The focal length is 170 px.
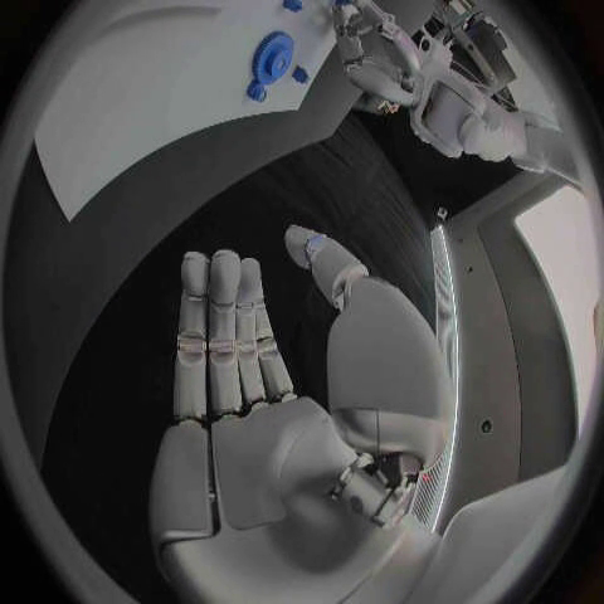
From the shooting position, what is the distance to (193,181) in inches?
8.14

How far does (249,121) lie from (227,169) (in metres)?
0.084

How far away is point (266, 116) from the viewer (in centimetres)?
22.8

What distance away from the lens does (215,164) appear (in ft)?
0.734

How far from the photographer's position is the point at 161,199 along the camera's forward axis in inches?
6.68

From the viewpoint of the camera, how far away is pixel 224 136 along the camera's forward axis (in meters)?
0.192

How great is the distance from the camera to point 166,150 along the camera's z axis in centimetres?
12.7

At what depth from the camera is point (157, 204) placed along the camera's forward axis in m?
0.168

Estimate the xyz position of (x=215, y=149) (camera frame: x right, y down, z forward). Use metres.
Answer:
(-0.121, -0.180, 0.198)

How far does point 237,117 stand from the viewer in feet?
0.576

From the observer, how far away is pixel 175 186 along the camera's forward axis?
0.180 m

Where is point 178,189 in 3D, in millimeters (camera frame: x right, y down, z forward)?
(-170, -127, 188)

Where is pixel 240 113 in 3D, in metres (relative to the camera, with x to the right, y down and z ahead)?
(-0.078, -0.209, 0.176)

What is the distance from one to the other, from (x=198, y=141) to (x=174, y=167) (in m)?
0.041
